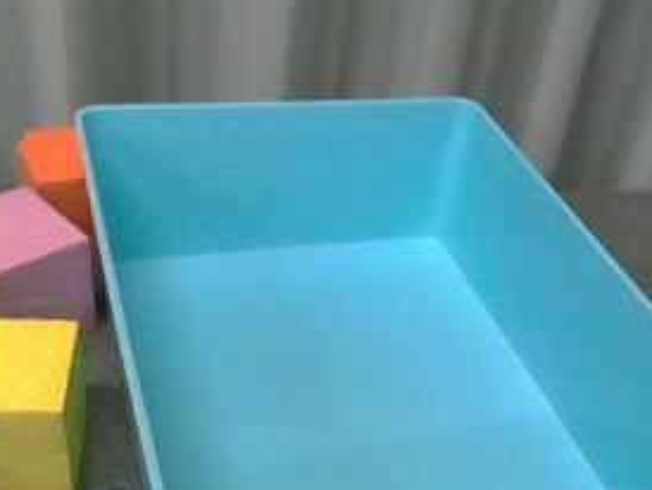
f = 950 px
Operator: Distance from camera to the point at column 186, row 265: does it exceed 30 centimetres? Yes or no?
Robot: Yes.
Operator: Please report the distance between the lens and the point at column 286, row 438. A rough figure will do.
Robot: About 48 centimetres.
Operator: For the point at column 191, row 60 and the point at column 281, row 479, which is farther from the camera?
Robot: The point at column 191, row 60.
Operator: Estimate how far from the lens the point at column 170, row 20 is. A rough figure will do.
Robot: About 68 centimetres.
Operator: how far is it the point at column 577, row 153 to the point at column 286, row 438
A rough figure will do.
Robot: About 41 centimetres.
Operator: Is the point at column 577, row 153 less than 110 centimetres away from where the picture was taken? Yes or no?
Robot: Yes.
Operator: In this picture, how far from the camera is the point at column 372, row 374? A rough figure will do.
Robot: About 53 centimetres.
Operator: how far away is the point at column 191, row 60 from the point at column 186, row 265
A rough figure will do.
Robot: About 17 centimetres.
